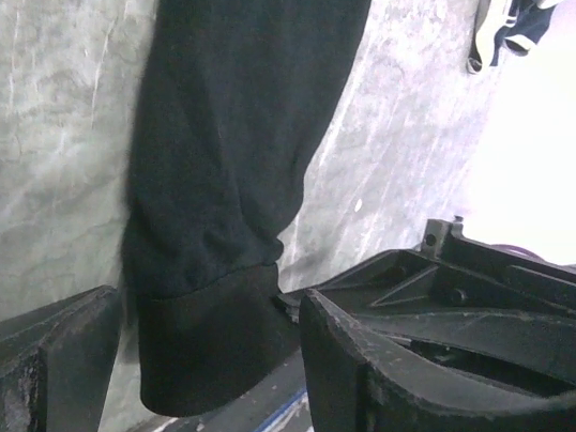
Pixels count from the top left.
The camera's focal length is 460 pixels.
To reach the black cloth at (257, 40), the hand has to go right.
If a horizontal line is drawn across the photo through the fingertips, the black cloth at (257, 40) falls above it.
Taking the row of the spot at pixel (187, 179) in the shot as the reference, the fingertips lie below it.
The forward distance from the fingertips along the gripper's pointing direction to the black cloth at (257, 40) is 7 centimeters.
